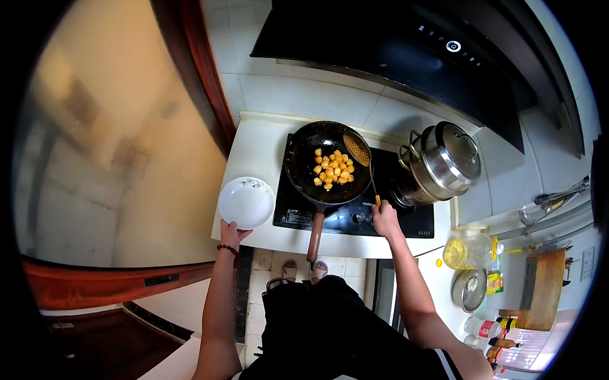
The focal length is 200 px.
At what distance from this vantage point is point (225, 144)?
0.886 metres

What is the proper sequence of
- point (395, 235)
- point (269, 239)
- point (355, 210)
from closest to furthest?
point (395, 235) < point (269, 239) < point (355, 210)

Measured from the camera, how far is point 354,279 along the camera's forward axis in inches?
57.26

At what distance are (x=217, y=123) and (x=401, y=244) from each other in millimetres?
848

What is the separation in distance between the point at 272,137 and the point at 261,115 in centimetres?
13.4

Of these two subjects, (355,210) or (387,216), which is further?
(355,210)

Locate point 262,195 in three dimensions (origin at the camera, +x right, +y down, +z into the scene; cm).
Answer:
(-16.2, 3.5, 65.9)

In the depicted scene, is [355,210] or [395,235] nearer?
[395,235]

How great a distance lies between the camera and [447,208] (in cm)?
88.6

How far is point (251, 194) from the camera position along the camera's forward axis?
2.103 ft

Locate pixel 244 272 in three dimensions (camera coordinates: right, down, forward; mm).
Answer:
(-517, 686, 1377)

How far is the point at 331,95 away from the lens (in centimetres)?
74.3

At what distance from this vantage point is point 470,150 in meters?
0.502

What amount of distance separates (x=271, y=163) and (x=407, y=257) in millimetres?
651

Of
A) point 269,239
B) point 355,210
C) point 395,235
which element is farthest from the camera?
point 355,210

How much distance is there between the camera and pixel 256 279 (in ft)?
4.514

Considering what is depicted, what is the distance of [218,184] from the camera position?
78.7 centimetres

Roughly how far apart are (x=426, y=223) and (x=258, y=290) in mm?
1361

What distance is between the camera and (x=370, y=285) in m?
1.298

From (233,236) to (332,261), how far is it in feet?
3.854

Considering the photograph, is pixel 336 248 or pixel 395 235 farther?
pixel 336 248

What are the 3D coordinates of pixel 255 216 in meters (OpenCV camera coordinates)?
(-0.180, 0.102, 0.627)

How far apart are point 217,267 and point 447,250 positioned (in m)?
0.998
